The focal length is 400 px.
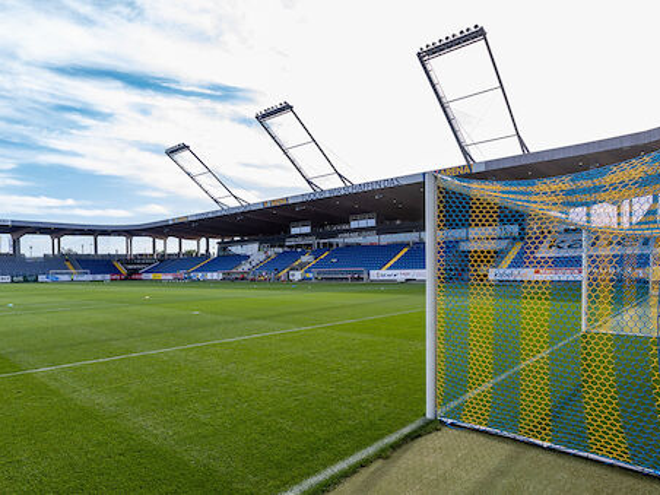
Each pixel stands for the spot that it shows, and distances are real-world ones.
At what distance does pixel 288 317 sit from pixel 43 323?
19.0 ft

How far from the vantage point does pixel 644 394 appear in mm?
3871

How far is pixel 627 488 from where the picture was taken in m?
2.30

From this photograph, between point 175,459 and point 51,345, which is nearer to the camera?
point 175,459

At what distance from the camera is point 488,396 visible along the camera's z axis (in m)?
3.93

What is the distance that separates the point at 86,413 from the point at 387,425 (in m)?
2.72

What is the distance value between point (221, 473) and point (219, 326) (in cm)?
669

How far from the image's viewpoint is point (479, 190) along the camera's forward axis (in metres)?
3.98

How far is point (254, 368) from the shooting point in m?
5.22

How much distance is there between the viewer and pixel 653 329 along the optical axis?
7.17 m

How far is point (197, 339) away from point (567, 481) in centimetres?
638

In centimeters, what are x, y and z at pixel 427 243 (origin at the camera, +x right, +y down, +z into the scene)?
(90, -4, 366)

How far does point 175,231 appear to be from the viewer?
5493 cm

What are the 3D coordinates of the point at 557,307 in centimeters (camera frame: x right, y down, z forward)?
(639, 168, 1088)

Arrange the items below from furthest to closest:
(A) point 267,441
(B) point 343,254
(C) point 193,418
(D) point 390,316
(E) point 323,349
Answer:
(B) point 343,254 → (D) point 390,316 → (E) point 323,349 → (C) point 193,418 → (A) point 267,441

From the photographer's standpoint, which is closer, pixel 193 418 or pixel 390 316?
pixel 193 418

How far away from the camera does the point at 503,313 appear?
31.6 feet

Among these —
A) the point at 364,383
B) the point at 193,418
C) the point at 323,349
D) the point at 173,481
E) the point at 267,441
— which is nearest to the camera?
the point at 173,481

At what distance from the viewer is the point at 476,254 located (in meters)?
6.03

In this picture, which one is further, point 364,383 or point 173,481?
point 364,383

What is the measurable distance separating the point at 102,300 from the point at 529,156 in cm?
2145

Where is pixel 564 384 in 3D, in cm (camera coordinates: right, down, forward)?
(256, 150, 421)

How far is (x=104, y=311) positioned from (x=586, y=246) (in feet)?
42.3
